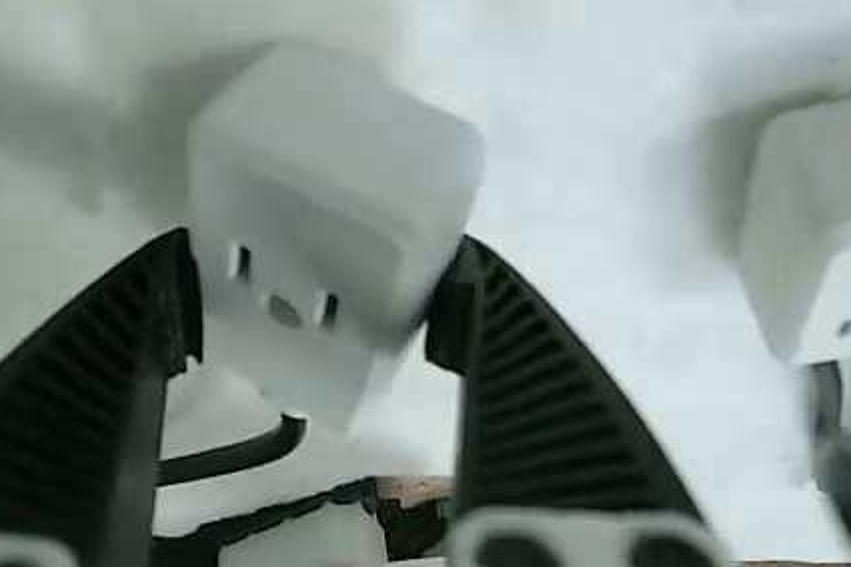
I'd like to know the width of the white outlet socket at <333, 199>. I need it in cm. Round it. Approximately 4 cm
